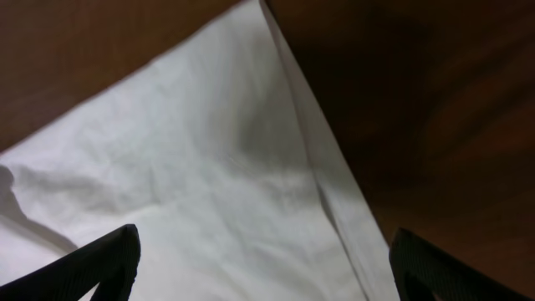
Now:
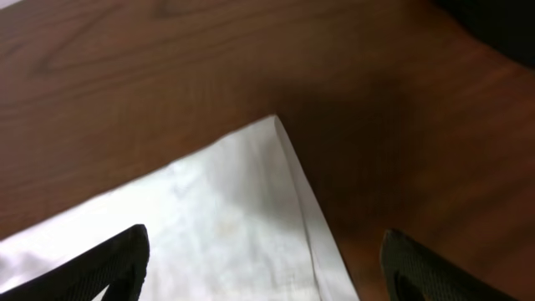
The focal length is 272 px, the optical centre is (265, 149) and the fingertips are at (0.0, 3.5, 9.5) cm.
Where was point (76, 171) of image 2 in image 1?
[53, 83]
